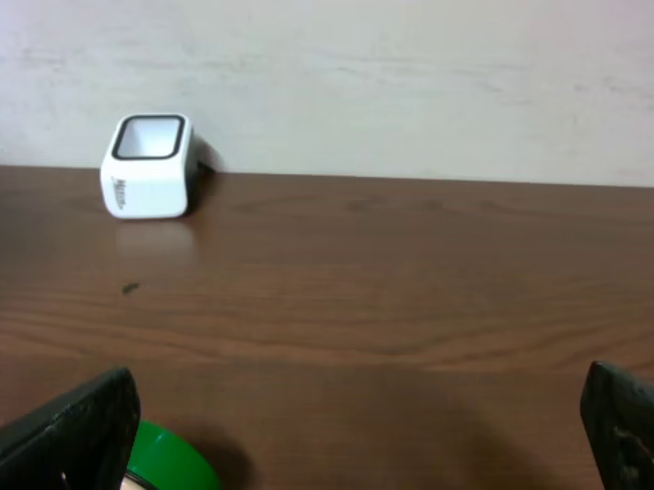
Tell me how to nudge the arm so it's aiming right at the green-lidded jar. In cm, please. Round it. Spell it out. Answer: Left eight centimetres / down ten centimetres.
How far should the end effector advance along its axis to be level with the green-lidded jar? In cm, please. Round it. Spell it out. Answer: Six centimetres.
